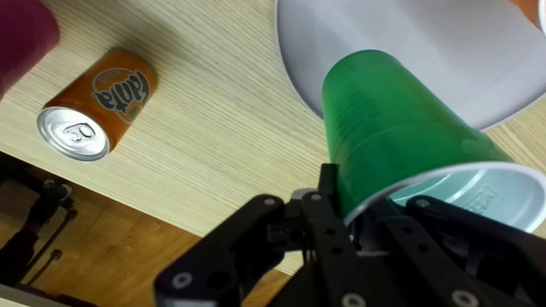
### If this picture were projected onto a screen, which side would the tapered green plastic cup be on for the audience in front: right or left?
right

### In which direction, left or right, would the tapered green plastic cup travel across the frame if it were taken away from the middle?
right

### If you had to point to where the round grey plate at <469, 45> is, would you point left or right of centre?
right

